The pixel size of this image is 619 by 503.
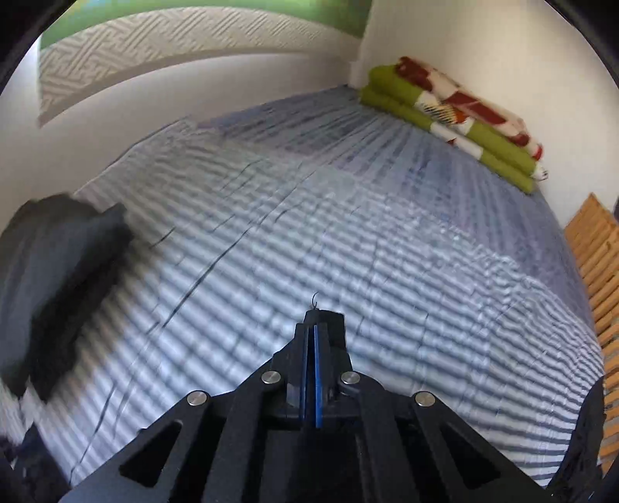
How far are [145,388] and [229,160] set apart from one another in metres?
0.446

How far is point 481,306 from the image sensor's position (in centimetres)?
31.3

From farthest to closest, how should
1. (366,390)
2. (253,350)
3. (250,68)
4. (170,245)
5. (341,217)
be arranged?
(250,68) → (341,217) → (170,245) → (253,350) → (366,390)

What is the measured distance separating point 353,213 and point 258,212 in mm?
159

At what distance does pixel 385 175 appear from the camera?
50.9cm

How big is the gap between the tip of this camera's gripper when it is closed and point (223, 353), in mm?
151

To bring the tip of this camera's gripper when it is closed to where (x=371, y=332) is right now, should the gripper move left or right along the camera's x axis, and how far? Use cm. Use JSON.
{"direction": "right", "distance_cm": 6.9}

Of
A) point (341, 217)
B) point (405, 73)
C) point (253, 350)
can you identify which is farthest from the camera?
point (405, 73)

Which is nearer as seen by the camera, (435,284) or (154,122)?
(435,284)

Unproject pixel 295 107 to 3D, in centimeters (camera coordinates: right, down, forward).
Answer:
(-6.4, -58.6, 76.0)

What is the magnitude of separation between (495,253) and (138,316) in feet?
2.115

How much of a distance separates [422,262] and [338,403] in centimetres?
33.3

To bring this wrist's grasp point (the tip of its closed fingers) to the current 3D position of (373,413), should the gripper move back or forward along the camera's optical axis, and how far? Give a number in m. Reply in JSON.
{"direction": "back", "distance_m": 0.070}

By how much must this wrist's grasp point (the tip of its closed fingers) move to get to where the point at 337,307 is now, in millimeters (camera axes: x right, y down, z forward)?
(29, 19, 155)

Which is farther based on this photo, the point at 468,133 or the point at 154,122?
the point at 468,133

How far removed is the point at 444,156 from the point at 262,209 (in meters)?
0.715

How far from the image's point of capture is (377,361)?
0.809 feet

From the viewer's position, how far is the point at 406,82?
0.784m

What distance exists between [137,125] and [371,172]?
0.602m

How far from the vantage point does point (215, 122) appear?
584mm

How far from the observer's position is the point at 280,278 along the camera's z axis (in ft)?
0.976

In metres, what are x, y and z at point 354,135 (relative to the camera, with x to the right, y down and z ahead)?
(0.130, -0.388, 0.645)

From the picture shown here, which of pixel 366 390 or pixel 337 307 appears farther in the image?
pixel 337 307

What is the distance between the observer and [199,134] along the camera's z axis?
20.56 inches

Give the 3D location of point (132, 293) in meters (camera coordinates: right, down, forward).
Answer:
(-0.237, 0.042, 0.245)

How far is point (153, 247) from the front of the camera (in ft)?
0.961

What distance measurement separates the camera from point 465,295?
323 mm
